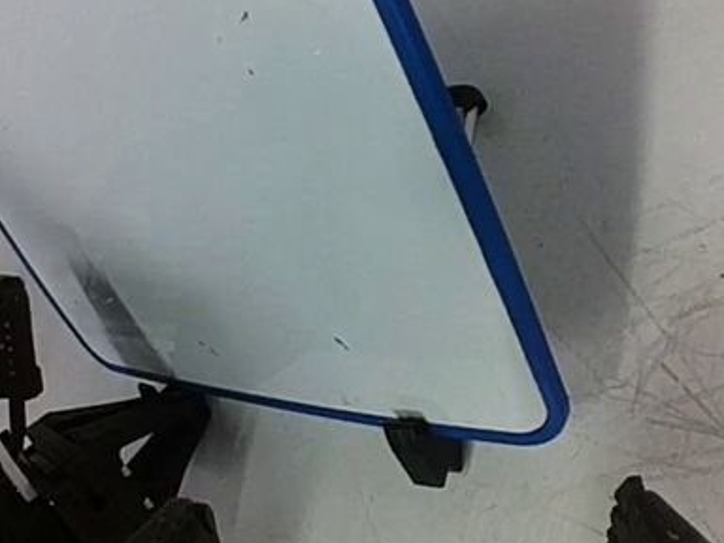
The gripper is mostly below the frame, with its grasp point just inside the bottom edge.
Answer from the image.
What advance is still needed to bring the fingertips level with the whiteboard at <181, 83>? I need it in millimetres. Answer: ~101 mm
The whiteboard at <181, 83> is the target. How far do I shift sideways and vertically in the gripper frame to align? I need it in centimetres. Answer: left by 6.3 cm, then up by 4.4 cm
